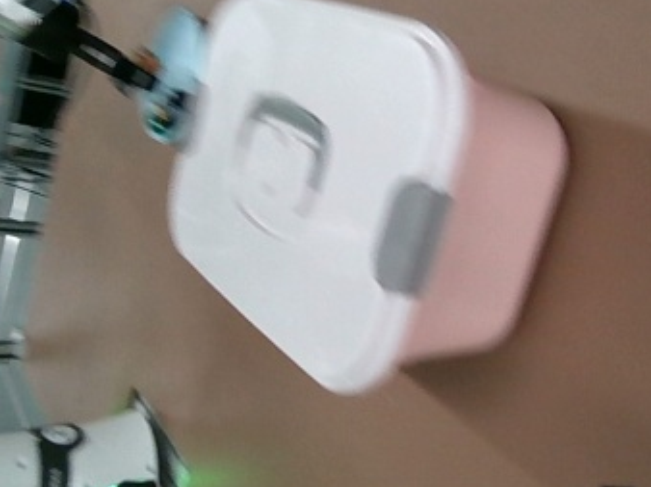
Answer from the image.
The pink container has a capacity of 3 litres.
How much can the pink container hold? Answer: It can hold 3 litres.
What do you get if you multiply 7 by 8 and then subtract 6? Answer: You get 50.
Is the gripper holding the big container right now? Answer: I can't tell for sure, because no gripper fingers are clearly seen grasping it.
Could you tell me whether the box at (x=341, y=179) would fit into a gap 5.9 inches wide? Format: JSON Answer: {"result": false}
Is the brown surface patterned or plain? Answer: The brown surface looks plain, with no obvious pattern.
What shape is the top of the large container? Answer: It is roughly rectangular with rounded corners.
